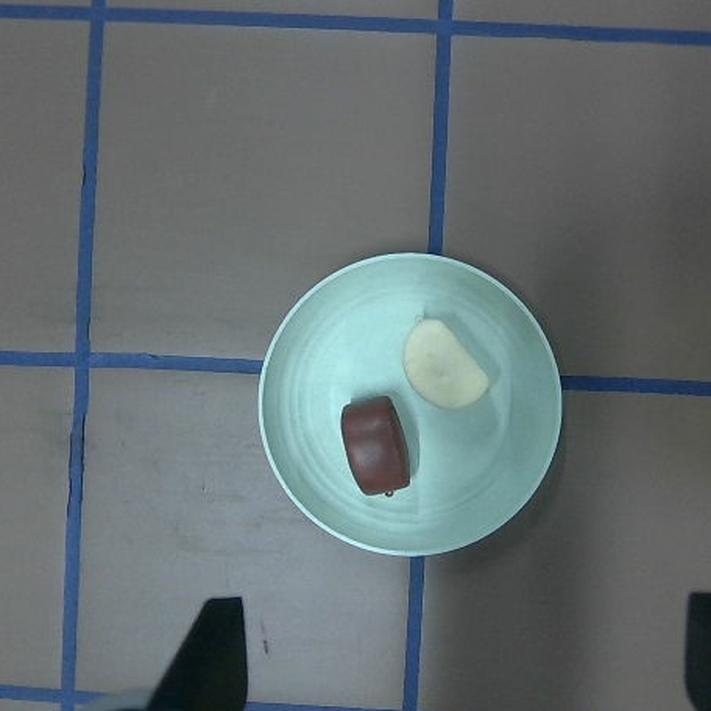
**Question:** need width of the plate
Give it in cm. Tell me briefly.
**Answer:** roughly 20.1 centimeters

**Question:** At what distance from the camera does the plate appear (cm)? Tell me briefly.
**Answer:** Approximately 50.0 centimeters.

